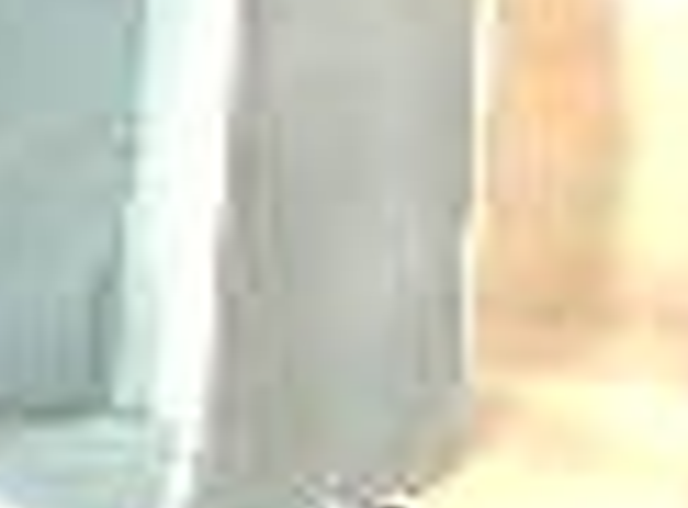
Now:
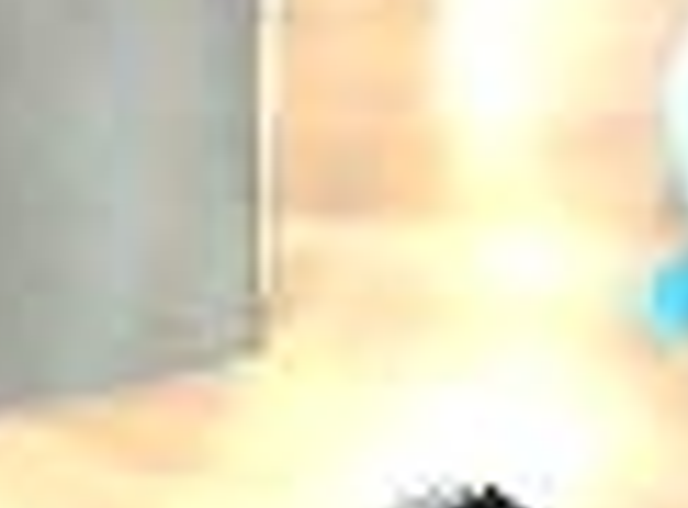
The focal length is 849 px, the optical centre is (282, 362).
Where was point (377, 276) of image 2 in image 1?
[558, 423]
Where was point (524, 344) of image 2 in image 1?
[680, 483]
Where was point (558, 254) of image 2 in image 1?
out of view
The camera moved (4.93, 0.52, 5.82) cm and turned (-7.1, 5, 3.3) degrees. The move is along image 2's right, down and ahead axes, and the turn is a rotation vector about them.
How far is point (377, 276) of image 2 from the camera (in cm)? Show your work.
In image 1: (558, 423)
Lens distortion: too large to triangulate
Estimated depth ≈ 28.4 cm
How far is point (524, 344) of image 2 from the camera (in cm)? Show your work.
In image 1: (680, 483)
Lens distortion: too large to triangulate
Estimated depth ≈ 25.7 cm
